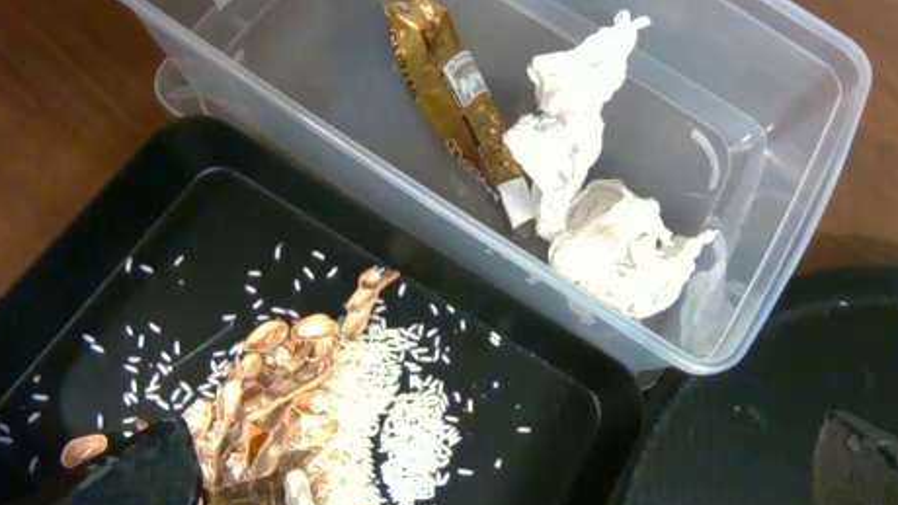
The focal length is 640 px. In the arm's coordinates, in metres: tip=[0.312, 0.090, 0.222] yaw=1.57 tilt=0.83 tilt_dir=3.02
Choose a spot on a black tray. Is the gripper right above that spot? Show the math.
Black tray: pixel (207, 203)
Where the gripper would land: (442, 462)
Error right in the picture ~ -0.130 m
Error up in the picture ~ 0.126 m
Picture right, in the arm's axes = (cos(yaw), sin(yaw)) = (cos(1.57), sin(1.57)) = (0.001, 1.000)
Picture up, in the arm's axes = (-sin(yaw), cos(yaw)) = (-1.000, 0.001)
Move = error right * picture right + error up * picture up = -0.130 * (0.001, 1.000) + 0.126 * (-1.000, 0.001) = (-0.126, -0.130) m
New position = tip + move = (0.312, 0.090) + (-0.126, -0.130) = (0.186, -0.040) m
Length of the move = sqrt((-0.126)**2 + (-0.130)**2) = 0.181 m
Lined up (within 0.02 m)? 0.181 >= 0.02, so no
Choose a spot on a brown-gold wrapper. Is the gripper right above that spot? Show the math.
Brown-gold wrapper: pixel (442, 75)
Where the gripper would land: (442, 462)
Error right in the picture ~ -0.011 m
Error up in the picture ~ 0.205 m
Picture right, in the arm's axes = (cos(yaw), sin(yaw)) = (cos(1.57), sin(1.57)) = (0.001, 1.000)
Picture up, in the arm's axes = (-sin(yaw), cos(yaw)) = (-1.000, 0.001)
Move = error right * picture right + error up * picture up = -0.011 * (0.001, 1.000) + 0.205 * (-1.000, 0.001) = (-0.205, -0.011) m
New position = tip + move = (0.312, 0.090) + (-0.205, -0.011) = (0.107, 0.079) m
Length of the move = sqrt((-0.205)**2 + (-0.011)**2) = 0.205 m
Lined up (within 0.02 m)? 0.205 >= 0.02, so no
